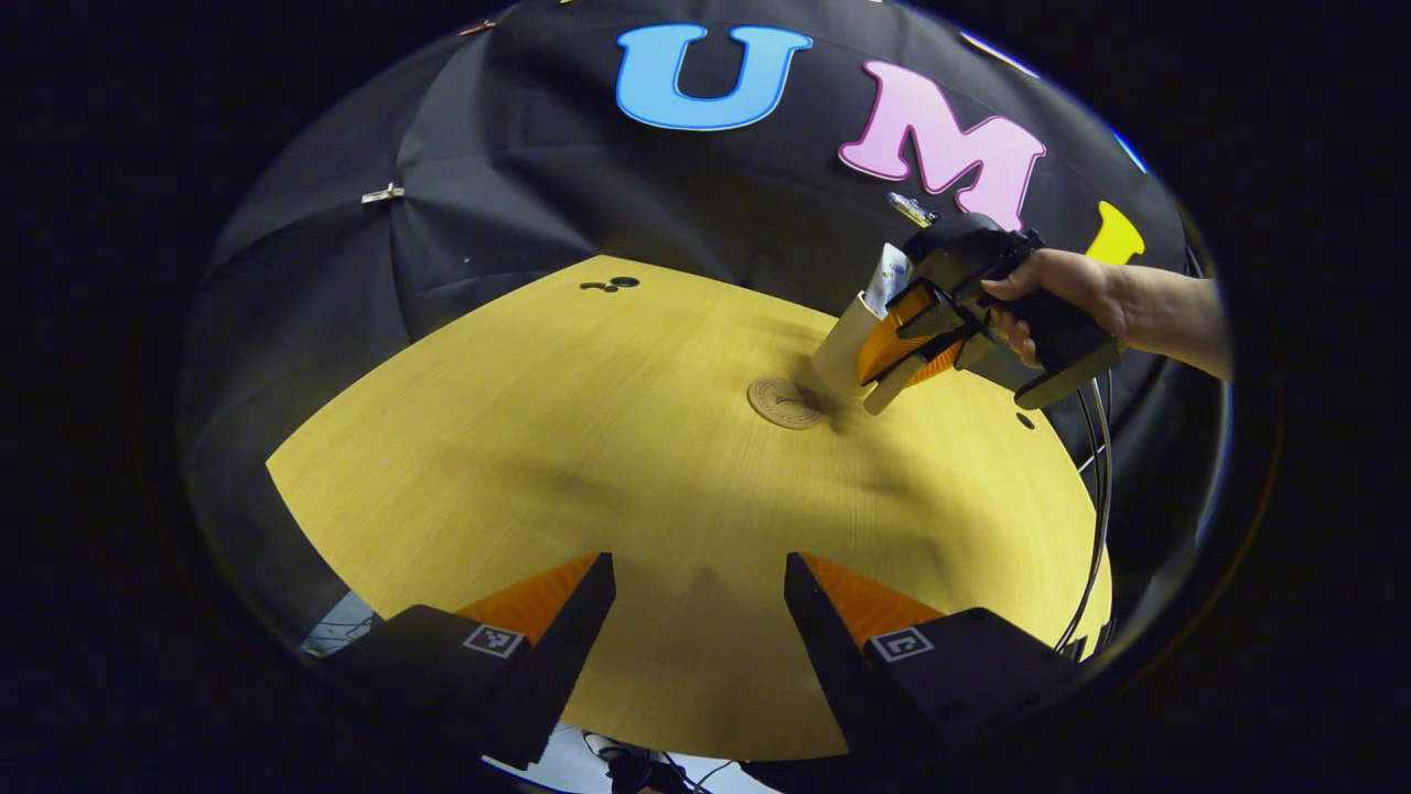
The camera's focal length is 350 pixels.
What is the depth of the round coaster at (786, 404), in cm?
40.4
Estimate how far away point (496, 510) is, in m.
0.215
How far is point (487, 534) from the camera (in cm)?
19.7
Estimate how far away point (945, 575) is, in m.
0.221
